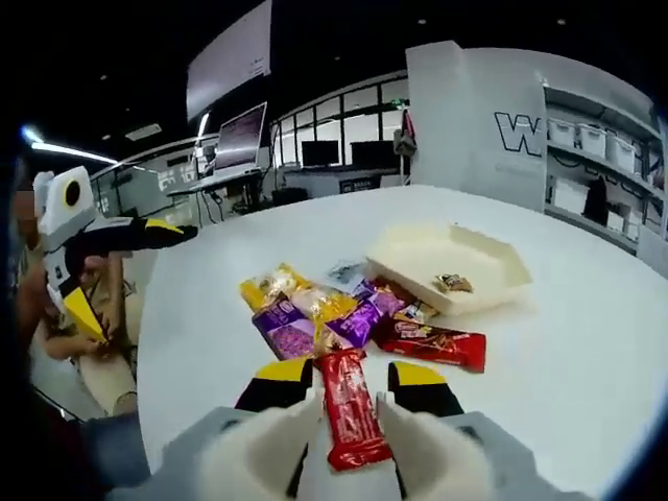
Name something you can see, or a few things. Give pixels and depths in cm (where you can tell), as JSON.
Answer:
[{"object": "table", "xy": [585, 364]}, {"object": "red snack bar", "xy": [348, 418], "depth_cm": 10.4}]

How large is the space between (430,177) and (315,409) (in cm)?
277.7

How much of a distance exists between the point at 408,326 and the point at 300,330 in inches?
3.41

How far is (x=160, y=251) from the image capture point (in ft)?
1.261

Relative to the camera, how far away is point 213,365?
144 mm

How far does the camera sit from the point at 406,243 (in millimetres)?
322

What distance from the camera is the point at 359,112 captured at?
3.444 m

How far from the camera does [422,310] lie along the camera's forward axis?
190 mm

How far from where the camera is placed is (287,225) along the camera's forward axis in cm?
47.0

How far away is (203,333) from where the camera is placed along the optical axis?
0.177m

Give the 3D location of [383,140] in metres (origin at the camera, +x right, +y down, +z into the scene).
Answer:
(0.580, -1.947, 3.115)

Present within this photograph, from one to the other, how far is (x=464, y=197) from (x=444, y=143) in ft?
6.095

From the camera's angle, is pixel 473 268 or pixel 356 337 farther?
pixel 473 268

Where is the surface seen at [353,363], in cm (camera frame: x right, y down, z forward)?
(0.4, 6.9, 13.9)

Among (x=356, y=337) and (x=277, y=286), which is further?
(x=277, y=286)

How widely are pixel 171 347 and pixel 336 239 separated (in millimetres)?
304

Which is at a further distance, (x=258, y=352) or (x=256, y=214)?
(x=256, y=214)

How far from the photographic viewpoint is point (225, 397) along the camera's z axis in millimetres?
120
